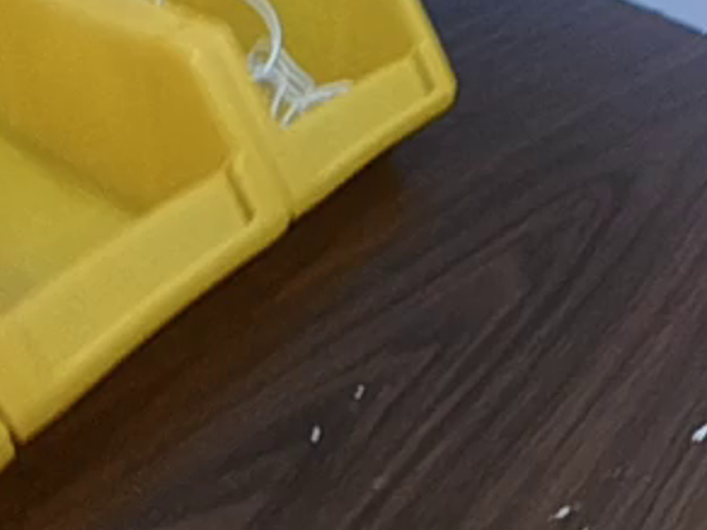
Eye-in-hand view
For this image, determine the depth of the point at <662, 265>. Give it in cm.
around 31.5 cm

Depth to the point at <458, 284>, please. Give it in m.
around 0.299 m

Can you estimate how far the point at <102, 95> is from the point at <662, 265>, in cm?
around 22.9 cm

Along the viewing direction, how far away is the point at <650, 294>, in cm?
around 30.2 cm

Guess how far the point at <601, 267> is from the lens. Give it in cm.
around 31.3 cm

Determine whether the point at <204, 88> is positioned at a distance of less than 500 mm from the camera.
yep

